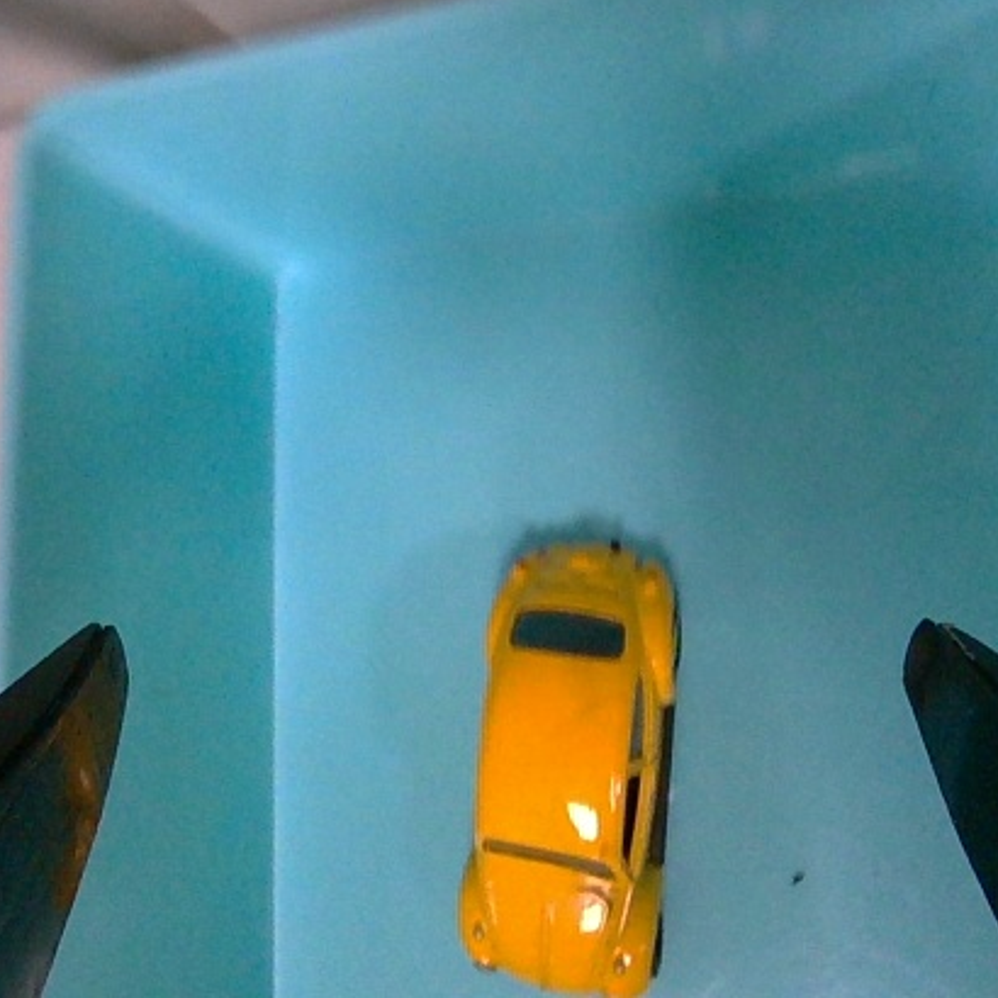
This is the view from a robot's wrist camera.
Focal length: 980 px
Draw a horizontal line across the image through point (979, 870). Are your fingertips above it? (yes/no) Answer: Yes.
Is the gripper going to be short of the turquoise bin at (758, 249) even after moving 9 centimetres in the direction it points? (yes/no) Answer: Yes
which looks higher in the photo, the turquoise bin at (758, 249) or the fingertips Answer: The turquoise bin at (758, 249) is higher in the photo.
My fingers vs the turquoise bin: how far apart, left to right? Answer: That's 8.2 centimetres right.
